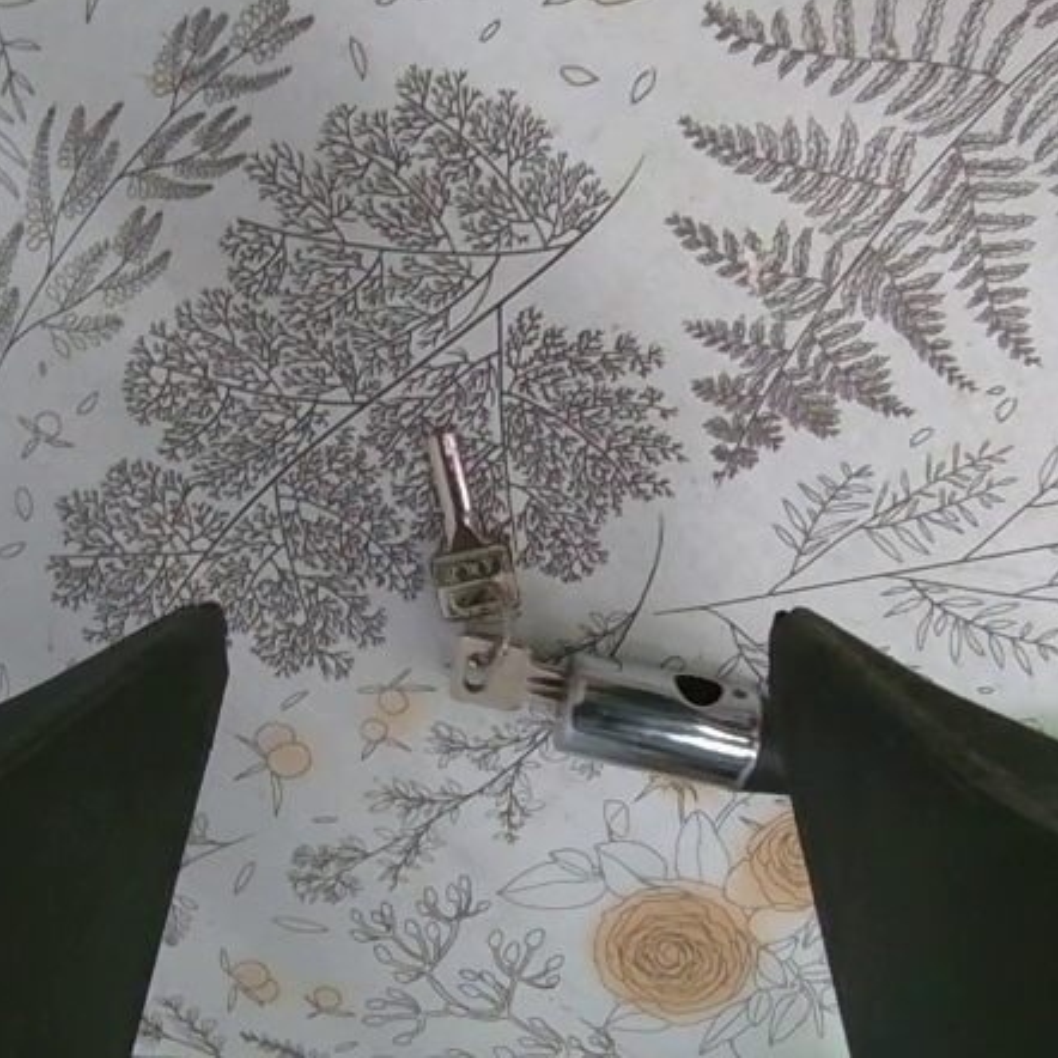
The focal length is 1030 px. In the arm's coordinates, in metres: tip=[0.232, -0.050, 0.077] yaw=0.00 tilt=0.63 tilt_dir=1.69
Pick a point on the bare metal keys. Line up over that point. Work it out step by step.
Bare metal keys: pixel (470, 561)
Spot straight below the gripper: (530, 500)
Gap right in the image ≈ -0.013 m
Gap up in the image ≈ -0.013 m
Image right, in the arm's axes = (cos(yaw), sin(yaw)) = (cos(0.00), sin(0.00)) = (1.000, 0.000)
Image up, in the arm's axes = (-sin(yaw), cos(yaw)) = (0.000, 1.000)
Move = gap right × image right + gap up × image up = -0.013 × (1.000, 0.000) + (-0.013) × (0.000, 1.000) = (-0.013, -0.013) m
Goal = tip + move = (0.232, -0.050) + (-0.013, -0.013) = (0.219, -0.063) m
Distance to move = √((-0.013)² + (-0.013)²) = 0.018 m
Lined up before the move (within 0.02 m)? 0.018 < 0.02, so yes
